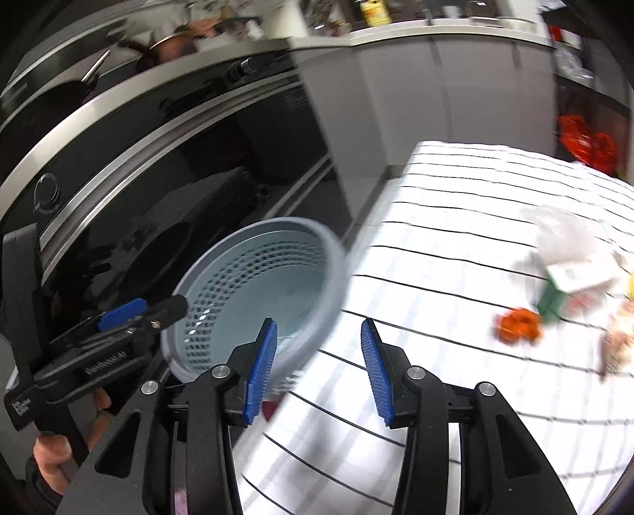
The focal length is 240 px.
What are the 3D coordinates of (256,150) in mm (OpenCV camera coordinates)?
(-136, -265, 482)

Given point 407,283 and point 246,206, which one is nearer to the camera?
point 407,283

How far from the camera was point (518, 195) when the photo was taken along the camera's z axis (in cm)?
25.4

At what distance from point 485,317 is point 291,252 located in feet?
0.957

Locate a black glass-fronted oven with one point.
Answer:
(138,190)

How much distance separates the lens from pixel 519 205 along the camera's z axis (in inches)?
9.57

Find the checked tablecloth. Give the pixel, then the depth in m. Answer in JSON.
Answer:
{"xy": [436, 237], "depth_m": 0.259}

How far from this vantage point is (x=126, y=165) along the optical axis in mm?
267

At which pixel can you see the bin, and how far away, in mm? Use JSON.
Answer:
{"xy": [258, 297], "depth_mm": 433}

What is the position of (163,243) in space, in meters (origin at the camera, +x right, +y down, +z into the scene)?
(-0.269, -0.048, 0.360)

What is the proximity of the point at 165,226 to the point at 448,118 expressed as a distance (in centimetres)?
109.5

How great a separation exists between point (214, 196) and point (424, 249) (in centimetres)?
38.2

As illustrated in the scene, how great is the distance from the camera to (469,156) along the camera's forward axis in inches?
14.09

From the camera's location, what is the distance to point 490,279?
0.198m

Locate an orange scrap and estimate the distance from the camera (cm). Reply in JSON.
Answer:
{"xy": [517, 326], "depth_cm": 14.3}

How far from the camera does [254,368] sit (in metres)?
0.080

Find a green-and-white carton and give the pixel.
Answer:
(571,285)

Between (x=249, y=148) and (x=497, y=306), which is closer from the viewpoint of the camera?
(x=497, y=306)

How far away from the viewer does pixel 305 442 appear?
0.520ft

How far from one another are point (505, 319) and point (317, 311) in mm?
164

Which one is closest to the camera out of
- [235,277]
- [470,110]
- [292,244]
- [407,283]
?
[407,283]

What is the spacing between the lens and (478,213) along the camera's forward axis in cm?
26.1
